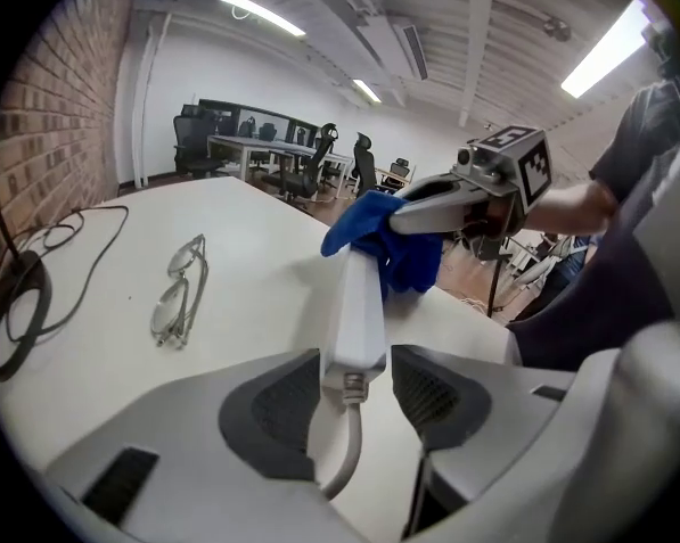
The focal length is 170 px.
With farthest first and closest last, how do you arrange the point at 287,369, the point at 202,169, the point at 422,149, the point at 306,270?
the point at 422,149
the point at 202,169
the point at 306,270
the point at 287,369

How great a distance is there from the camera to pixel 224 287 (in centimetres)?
16.5

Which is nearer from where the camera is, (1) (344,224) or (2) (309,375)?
(2) (309,375)

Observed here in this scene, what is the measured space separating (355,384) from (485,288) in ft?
9.546

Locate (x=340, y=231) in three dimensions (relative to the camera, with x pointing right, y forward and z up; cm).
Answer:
(0.0, 17.0, 4.0)

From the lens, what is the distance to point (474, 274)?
2293mm

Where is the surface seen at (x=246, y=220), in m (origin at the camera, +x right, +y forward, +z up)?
(-0.166, 0.276, 0.088)

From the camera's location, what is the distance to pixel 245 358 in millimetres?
121

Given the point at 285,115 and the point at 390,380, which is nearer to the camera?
the point at 390,380

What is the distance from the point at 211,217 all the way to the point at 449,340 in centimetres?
40.9

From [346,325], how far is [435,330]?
0.145 meters

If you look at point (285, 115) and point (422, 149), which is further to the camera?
point (422, 149)

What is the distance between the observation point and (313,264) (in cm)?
23.5

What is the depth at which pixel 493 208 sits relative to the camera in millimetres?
128

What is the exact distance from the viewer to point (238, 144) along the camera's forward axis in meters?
1.440

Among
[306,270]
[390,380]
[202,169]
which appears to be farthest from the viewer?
[202,169]

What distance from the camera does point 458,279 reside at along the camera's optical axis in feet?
6.624

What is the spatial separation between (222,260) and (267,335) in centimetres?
11.8

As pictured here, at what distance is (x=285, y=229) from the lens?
0.286m

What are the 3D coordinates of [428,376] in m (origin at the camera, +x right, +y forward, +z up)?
(0.038, 0.063, -0.046)

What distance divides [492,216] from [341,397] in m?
0.220

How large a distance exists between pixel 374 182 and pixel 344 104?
401.0 centimetres

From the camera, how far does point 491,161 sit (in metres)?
0.117
